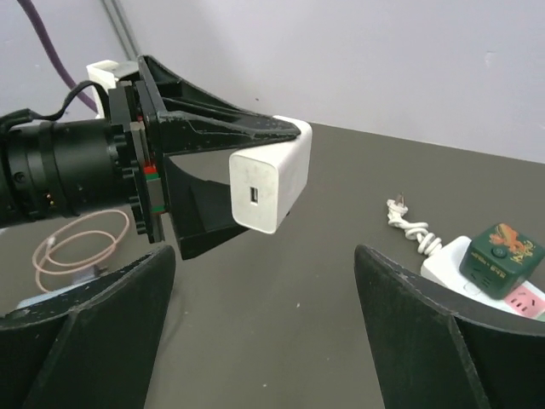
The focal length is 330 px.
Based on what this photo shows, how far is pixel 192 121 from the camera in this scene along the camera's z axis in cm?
16.7

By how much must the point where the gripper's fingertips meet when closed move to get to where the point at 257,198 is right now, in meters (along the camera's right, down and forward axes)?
(-0.005, -0.026, 0.050)

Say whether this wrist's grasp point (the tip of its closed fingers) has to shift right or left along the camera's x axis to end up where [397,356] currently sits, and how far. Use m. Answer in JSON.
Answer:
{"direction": "right", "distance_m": 0.041}

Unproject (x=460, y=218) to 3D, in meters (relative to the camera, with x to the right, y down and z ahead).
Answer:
(0.286, 0.017, 0.503)

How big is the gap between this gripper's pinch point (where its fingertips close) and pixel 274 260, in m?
0.357

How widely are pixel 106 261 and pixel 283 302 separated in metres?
0.306

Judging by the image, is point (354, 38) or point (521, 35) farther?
point (354, 38)

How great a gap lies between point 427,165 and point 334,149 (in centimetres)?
17.4

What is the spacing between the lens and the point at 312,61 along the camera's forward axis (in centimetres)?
63.8

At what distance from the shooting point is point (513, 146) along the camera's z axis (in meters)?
0.563

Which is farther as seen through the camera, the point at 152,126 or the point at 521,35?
the point at 521,35

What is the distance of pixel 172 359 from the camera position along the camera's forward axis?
42.0 cm

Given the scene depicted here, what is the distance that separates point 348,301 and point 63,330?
0.410 m

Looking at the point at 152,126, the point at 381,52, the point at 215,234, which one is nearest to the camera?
the point at 152,126

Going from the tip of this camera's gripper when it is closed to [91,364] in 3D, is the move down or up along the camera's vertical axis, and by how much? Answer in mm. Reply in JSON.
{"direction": "down", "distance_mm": 18}

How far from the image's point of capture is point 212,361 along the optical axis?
1.349 ft

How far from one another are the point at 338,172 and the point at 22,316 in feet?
1.887

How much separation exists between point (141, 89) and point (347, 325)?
0.356m

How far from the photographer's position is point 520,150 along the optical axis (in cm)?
56.2

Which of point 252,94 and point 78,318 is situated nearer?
point 78,318

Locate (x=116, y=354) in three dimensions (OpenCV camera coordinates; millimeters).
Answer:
(-43, 41, 92)

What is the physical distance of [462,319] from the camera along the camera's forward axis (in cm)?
7.2

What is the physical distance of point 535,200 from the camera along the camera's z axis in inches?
19.91

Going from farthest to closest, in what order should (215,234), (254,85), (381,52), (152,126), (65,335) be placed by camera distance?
(254,85) → (381,52) → (215,234) → (152,126) → (65,335)

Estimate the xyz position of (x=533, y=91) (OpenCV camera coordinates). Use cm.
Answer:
(39.2, -17.4, 49.5)

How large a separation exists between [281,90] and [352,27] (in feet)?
0.682

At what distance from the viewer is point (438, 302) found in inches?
3.35
